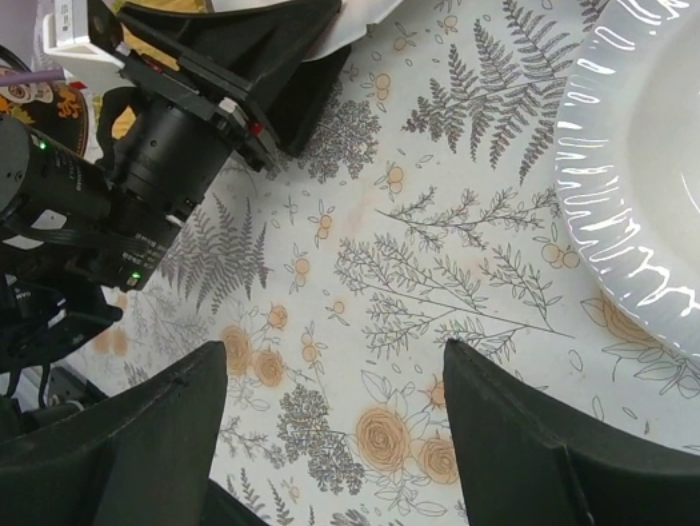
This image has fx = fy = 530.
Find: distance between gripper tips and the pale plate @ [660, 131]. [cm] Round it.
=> 17 cm
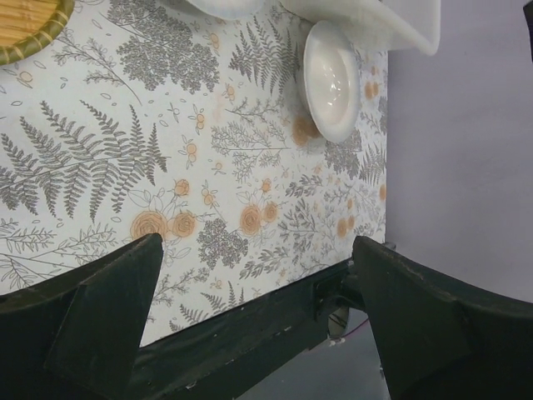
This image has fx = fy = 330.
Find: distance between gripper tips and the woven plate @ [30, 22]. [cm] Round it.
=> 23 cm
